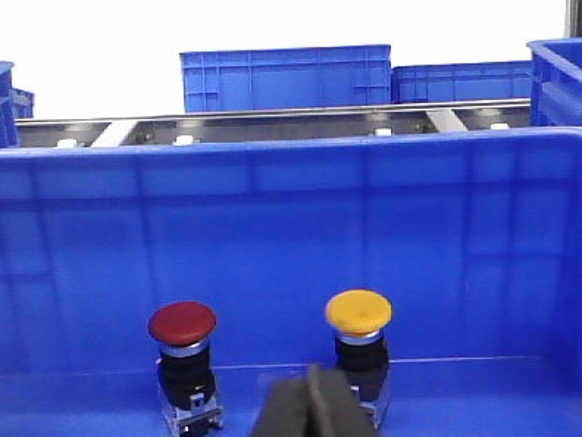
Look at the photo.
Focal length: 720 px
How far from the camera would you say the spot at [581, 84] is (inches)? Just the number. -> 23.4
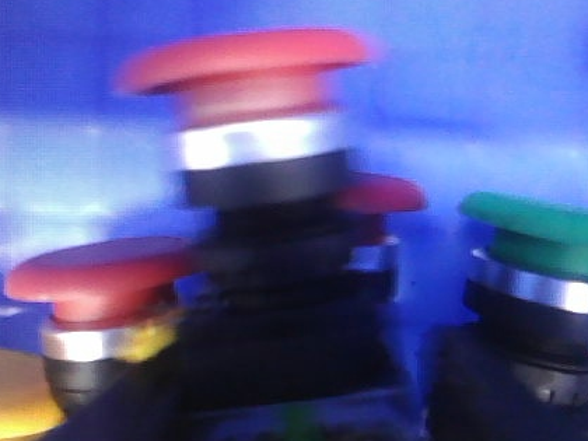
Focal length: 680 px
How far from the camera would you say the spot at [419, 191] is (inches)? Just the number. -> 5.0
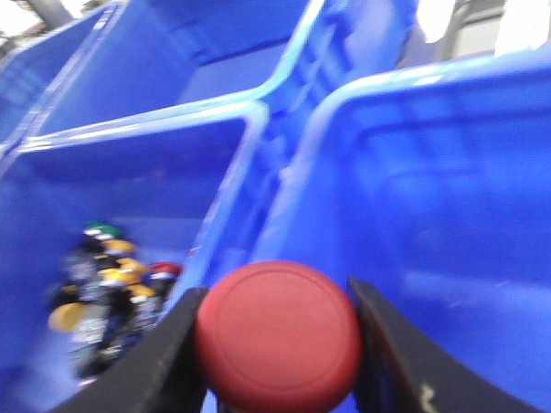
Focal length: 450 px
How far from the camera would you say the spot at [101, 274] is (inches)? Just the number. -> 19.9
